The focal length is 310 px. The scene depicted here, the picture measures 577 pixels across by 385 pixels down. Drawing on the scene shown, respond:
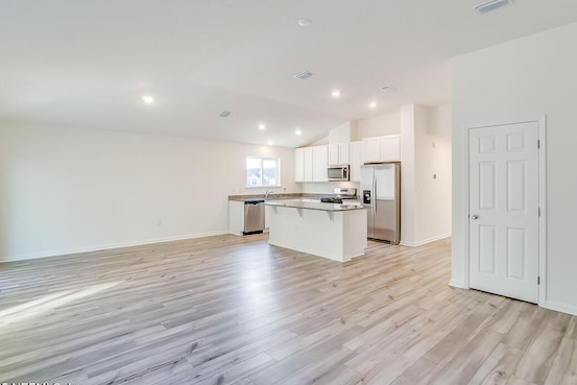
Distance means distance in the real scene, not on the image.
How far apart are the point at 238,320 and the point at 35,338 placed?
5.83 ft

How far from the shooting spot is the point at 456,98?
3.89 metres

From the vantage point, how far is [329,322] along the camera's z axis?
3.02 meters

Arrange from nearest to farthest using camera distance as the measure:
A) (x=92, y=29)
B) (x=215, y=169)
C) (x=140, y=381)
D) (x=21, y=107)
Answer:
(x=140, y=381)
(x=92, y=29)
(x=21, y=107)
(x=215, y=169)

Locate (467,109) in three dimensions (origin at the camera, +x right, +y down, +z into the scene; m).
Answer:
(2.30, -1.07, 3.79)

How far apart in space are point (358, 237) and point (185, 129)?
4.50m

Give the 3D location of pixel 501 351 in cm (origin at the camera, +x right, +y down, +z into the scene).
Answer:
(174, 129, 246)

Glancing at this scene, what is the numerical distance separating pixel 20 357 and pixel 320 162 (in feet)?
23.3

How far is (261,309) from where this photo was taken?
3.39 m

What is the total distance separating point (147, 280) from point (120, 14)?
336 cm

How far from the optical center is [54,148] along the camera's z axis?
5.99 metres

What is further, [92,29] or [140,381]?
[92,29]

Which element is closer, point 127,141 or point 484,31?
point 484,31

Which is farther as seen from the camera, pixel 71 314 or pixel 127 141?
pixel 127 141

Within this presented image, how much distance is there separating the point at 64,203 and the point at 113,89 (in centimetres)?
267

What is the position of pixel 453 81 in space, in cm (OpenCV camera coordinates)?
(218, -146, 391)

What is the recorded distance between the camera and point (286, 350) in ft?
8.39

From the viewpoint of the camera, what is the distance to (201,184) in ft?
25.7

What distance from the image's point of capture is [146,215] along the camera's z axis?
6986 mm

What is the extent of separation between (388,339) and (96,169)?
629 centimetres

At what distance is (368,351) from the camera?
8.21 ft

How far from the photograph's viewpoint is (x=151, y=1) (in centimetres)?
249

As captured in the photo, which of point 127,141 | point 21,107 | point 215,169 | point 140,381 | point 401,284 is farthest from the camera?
point 215,169
